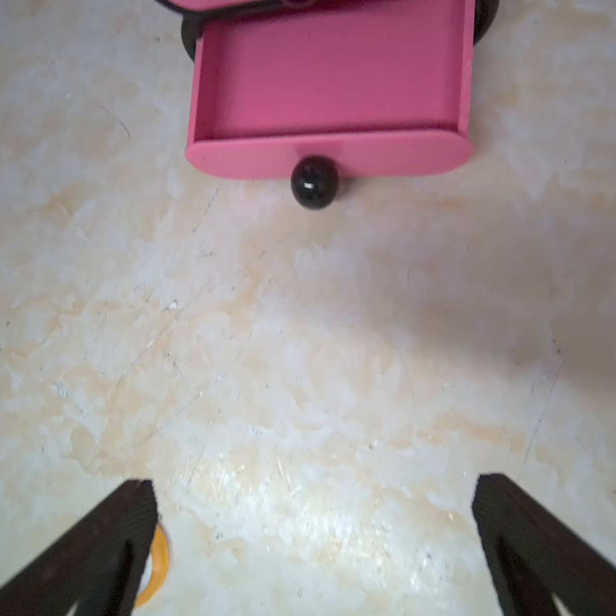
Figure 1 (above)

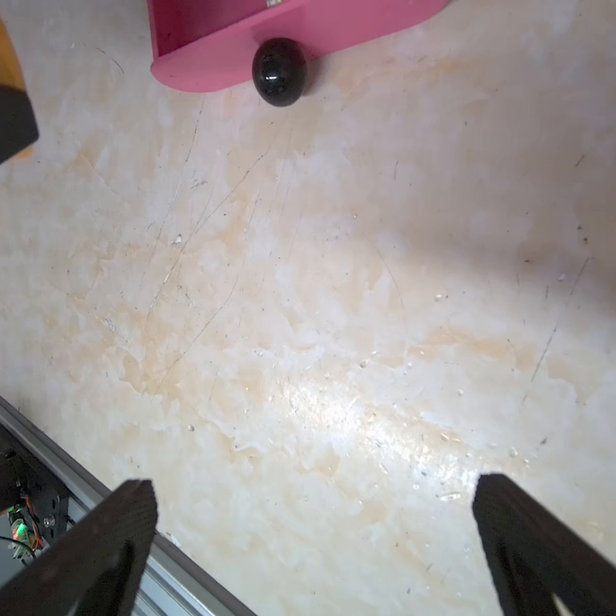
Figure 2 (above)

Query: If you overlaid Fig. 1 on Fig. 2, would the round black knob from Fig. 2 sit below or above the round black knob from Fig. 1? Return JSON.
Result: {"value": "above"}
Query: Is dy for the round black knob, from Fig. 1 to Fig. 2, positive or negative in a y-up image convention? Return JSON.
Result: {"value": "positive"}
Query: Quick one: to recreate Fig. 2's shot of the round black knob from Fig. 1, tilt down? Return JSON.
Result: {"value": "yes"}
